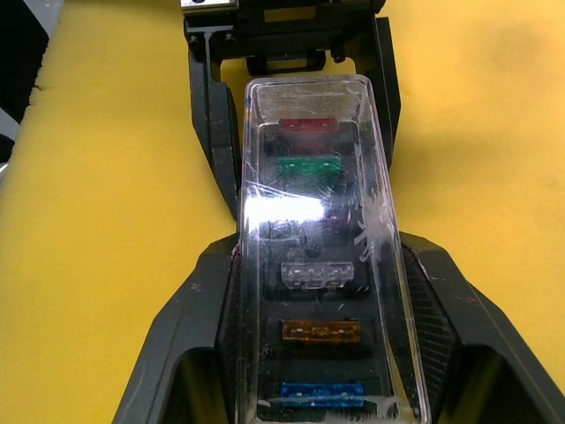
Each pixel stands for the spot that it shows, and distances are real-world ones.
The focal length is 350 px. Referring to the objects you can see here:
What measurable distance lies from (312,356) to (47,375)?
0.289 feet

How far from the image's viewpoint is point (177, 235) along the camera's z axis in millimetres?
124

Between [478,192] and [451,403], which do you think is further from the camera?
[478,192]

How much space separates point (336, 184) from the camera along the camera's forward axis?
9.9 centimetres

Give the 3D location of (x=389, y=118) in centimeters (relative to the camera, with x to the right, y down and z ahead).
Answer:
(3.9, -3.4, 12.8)

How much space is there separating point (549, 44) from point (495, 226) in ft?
0.359

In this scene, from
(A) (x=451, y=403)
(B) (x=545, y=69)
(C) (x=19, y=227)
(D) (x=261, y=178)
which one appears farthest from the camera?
(B) (x=545, y=69)

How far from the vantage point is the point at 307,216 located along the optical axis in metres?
0.094

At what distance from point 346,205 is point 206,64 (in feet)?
0.256

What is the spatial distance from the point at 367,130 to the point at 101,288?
0.338 ft

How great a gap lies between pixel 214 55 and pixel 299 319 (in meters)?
0.105

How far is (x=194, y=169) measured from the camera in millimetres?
135

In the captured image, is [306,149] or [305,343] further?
[306,149]

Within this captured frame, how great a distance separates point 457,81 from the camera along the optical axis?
15.6cm

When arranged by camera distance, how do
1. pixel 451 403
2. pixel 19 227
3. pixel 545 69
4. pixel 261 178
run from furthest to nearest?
pixel 545 69 → pixel 19 227 → pixel 261 178 → pixel 451 403

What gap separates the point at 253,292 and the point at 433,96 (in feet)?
0.403

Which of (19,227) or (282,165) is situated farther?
(19,227)

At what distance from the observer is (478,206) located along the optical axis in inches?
5.12

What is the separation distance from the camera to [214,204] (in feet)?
0.419

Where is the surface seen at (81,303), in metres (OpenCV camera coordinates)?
(-0.069, 0.031, 0.116)

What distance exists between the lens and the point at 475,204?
130 millimetres

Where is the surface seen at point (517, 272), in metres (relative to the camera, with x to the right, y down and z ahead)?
(0.082, 0.021, 0.119)

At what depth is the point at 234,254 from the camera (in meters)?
0.085
